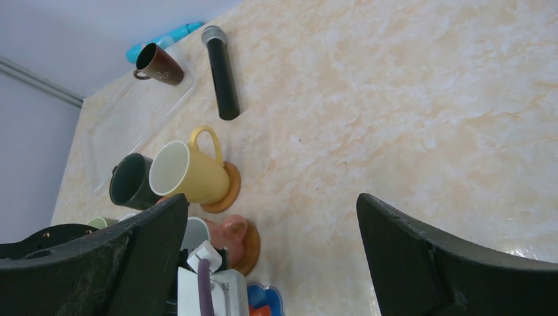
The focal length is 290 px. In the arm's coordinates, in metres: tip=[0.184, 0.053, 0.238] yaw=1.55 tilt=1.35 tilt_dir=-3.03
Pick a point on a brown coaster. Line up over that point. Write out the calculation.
Brown coaster: at (216, 207)
Going straight down, the gripper lands at: (373, 253)
Error right in the picture ≈ -0.238 m
Error up in the picture ≈ 0.086 m
Picture right, in the arm's axes = (cos(yaw), sin(yaw)) = (cos(1.55), sin(1.55)) = (0.021, 1.000)
Picture up, in the arm's axes = (-sin(yaw), cos(yaw)) = (-1.000, 0.021)
Move = error right · picture right + error up · picture up = -0.238 · (0.021, 1.000) + 0.086 · (-1.000, 0.021) = (-0.091, -0.236) m
Goal = tip + move = (0.184, 0.053) + (-0.091, -0.236) = (0.093, -0.183) m
Distance to move = √((-0.091)² + (-0.236)²) = 0.253 m
Already lined up (within 0.02 m)? 0.253 ≥ 0.02, so no
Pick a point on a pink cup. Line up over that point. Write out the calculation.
Pink cup: at (224, 234)
Going straight down, the gripper lands at: (373, 253)
Error right in the picture ≈ -0.164 m
Error up in the picture ≈ 0.026 m
Picture right, in the arm's axes = (cos(yaw), sin(yaw)) = (cos(1.55), sin(1.55)) = (0.021, 1.000)
Picture up, in the arm's axes = (-sin(yaw), cos(yaw)) = (-1.000, 0.021)
Move = error right · picture right + error up · picture up = -0.164 · (0.021, 1.000) + 0.026 · (-1.000, 0.021) = (-0.029, -0.163) m
Goal = tip + move = (0.184, 0.053) + (-0.029, -0.163) = (0.155, -0.110) m
Distance to move = √((-0.029)² + (-0.163)²) = 0.166 m
Already lined up (within 0.02 m)? 0.166 ≥ 0.02, so no
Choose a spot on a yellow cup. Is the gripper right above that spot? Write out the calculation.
Yellow cup: at (187, 172)
Going straight down, the gripper lands at: (373, 253)
Error right in the picture ≈ -0.203 m
Error up in the picture ≈ 0.103 m
Picture right, in the arm's axes = (cos(yaw), sin(yaw)) = (cos(1.55), sin(1.55)) = (0.021, 1.000)
Picture up, in the arm's axes = (-sin(yaw), cos(yaw)) = (-1.000, 0.021)
Move = error right · picture right + error up · picture up = -0.203 · (0.021, 1.000) + 0.103 · (-1.000, 0.021) = (-0.107, -0.201) m
Goal = tip + move = (0.184, 0.053) + (-0.107, -0.201) = (0.077, -0.148) m
Distance to move = √((-0.107)² + (-0.201)²) = 0.228 m
Lined up (within 0.02 m)? 0.228 ≥ 0.02, so no
